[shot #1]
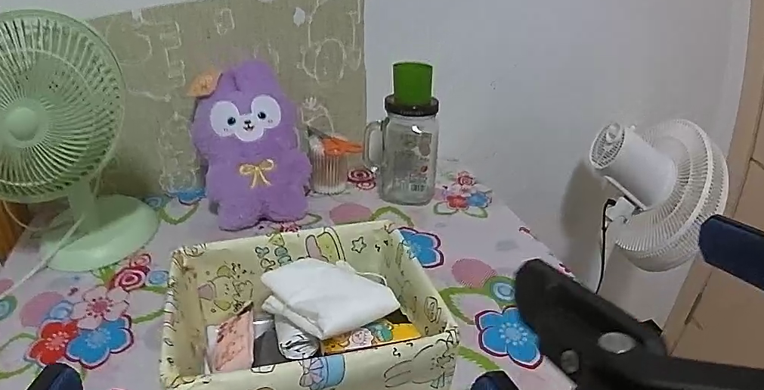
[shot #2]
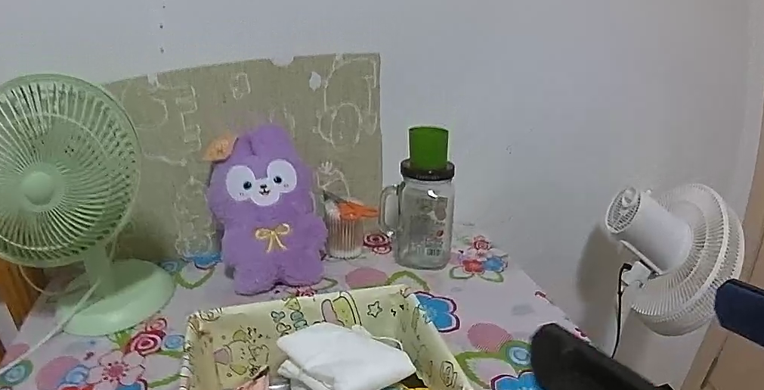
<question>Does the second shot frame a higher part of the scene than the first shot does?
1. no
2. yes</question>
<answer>2.</answer>
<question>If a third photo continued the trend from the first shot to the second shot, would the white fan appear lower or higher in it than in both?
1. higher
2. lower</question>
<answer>2.</answer>
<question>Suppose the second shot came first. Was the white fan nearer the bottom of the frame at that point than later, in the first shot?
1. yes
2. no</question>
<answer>1.</answer>
